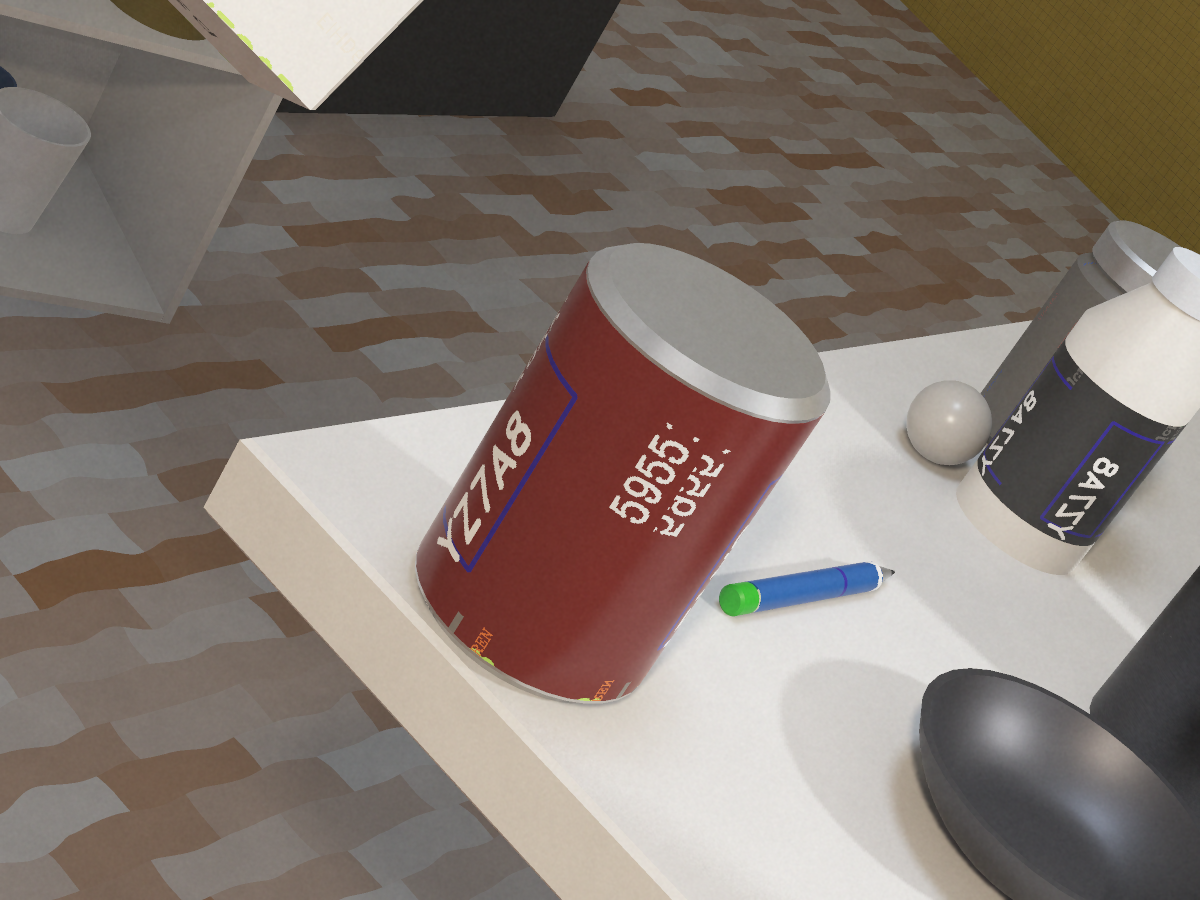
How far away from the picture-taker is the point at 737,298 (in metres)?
0.610

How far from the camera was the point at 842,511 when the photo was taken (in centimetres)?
80.4

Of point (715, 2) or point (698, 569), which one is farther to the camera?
point (715, 2)

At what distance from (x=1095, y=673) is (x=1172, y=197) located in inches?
128.45

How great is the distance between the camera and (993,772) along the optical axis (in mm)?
697

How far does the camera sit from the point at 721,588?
0.714m

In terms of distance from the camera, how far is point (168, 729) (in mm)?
1619

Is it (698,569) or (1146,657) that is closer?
(698,569)

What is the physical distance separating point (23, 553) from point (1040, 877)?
1.214m

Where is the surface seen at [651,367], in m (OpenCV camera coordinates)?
(0.013, -0.021, 0.563)

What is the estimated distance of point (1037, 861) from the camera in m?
0.669

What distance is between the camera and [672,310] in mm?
582

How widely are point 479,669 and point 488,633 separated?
1.3 cm

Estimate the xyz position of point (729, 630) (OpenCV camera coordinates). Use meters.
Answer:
(0.040, 0.056, 0.695)

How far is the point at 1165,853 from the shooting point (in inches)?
27.02

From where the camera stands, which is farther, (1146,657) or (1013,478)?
(1013,478)

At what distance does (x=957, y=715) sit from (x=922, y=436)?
19.6 centimetres
